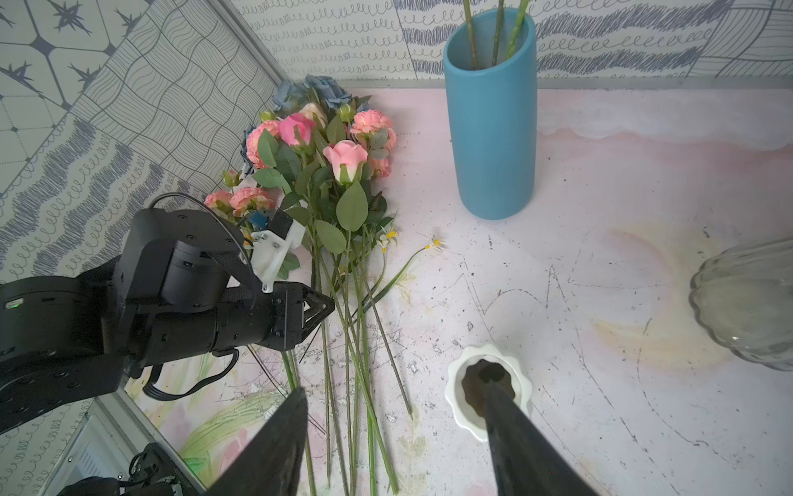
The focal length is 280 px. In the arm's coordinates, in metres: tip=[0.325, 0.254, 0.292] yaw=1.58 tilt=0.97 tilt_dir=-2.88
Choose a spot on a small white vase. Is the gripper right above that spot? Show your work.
Small white vase: at (469, 420)
Where the gripper would land: (446, 396)
Offset right in the image ≈ 0.013 m
Offset up in the image ≈ -0.012 m
Image right, in the arm's axes = (cos(yaw), sin(yaw)) = (cos(1.58), sin(1.58)) = (-0.009, 1.000)
Image up, in the arm's axes = (-sin(yaw), cos(yaw)) = (-1.000, -0.009)
Move = offset right × image right + offset up × image up = 0.013 × (-0.009, 1.000) + (-0.012) × (-1.000, -0.009) = (0.012, 0.013) m
Goal = tip + move = (0.325, 0.254) + (0.012, 0.013) = (0.337, 0.267) m
Length of the move = √(0.012² + 0.013²) = 0.018 m
Lined up (within 0.02 m)? 0.018 < 0.02, so yes
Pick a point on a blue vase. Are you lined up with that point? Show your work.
Blue vase: at (491, 97)
Where the gripper would land: (446, 396)
Offset right in the image ≈ 0.058 m
Offset up in the image ≈ 0.201 m
Image right, in the arm's axes = (cos(yaw), sin(yaw)) = (cos(1.58), sin(1.58)) = (-0.009, 1.000)
Image up, in the arm's axes = (-sin(yaw), cos(yaw)) = (-1.000, -0.009)
Move = offset right × image right + offset up × image up = 0.058 × (-0.009, 1.000) + 0.201 × (-1.000, -0.009) = (-0.202, 0.056) m
Goal = tip + move = (0.325, 0.254) + (-0.202, 0.056) = (0.123, 0.310) m
Length of the move = √((-0.202)² + 0.056²) = 0.210 m
Lined up (within 0.02 m)? 0.210 ≥ 0.02, so no
